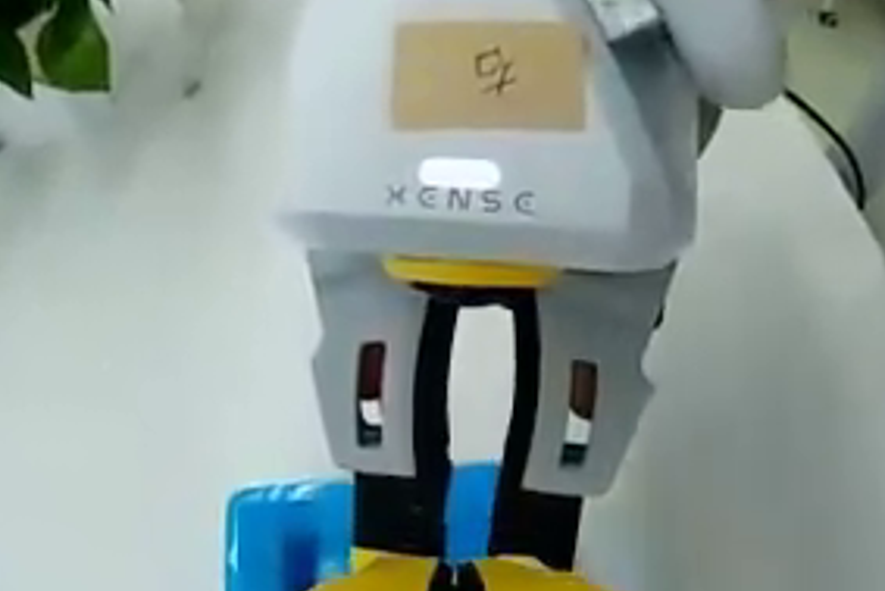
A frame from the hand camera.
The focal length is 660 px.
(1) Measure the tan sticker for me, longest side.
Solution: ~2.4 centimeters
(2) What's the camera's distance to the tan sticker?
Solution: ~8.3 centimeters
